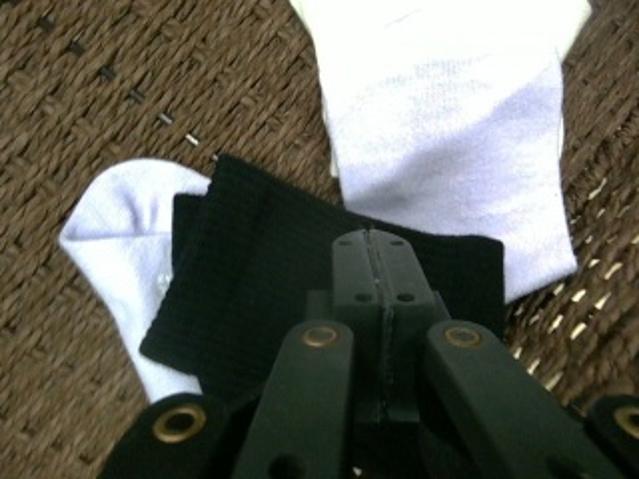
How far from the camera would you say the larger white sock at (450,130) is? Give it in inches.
I'd estimate 6.0 in.

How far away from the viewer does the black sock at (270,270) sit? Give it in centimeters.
13.4 cm, roughly.

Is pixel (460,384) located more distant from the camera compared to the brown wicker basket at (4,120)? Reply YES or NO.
NO

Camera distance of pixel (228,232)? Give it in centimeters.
14.0 cm.

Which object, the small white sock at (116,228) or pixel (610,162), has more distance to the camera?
I think pixel (610,162).

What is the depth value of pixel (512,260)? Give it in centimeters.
Approximately 15.5 cm.

